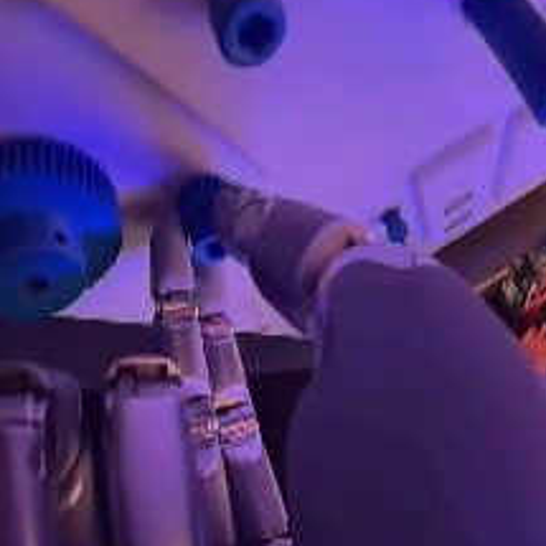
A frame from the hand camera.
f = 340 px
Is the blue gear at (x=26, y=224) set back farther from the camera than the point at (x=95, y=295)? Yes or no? no
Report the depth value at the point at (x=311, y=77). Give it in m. 0.097
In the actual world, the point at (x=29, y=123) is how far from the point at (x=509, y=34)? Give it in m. 0.125
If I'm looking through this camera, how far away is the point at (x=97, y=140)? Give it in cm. 8.9
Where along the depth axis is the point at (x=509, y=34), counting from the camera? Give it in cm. 7.2
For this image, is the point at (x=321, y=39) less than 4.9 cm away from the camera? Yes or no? no
